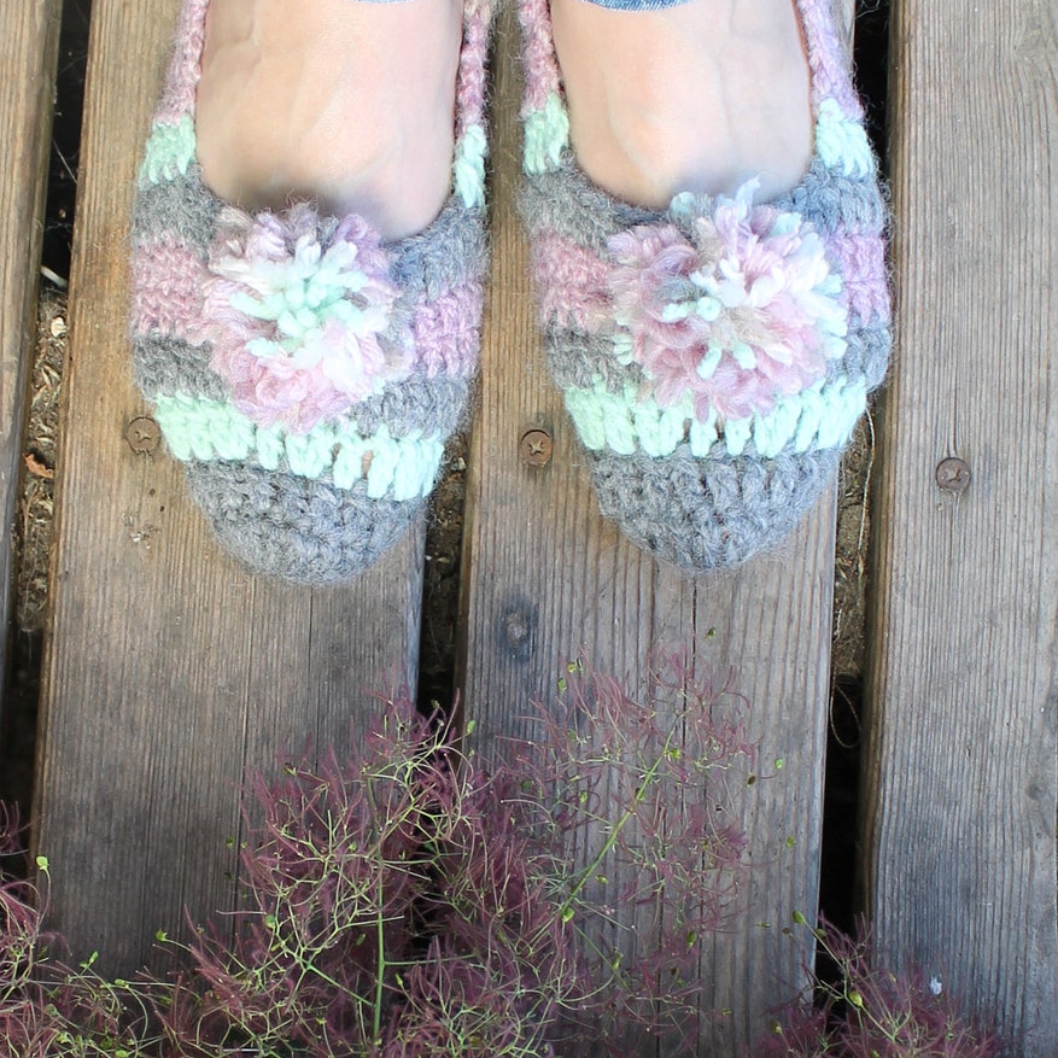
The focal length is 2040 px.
Question: I'm wondering how far the pair of crocheted slipper located at 619,303 is from the gray crochet slipper located at 711,300. (Unit: cm)
Answer: 3.0 cm

Question: In this picture, how far from the camera is the pair of crocheted slipper located at 619,303 in cm?
Answer: 58.7 cm

Question: The gray crochet slipper located at 711,300 — depth in cm?
Answer: 56.8 cm

Question: What distance is there between the spot at pixel 508,204 and the spot at pixel 1039,810 in cm?
Answer: 25.2 cm

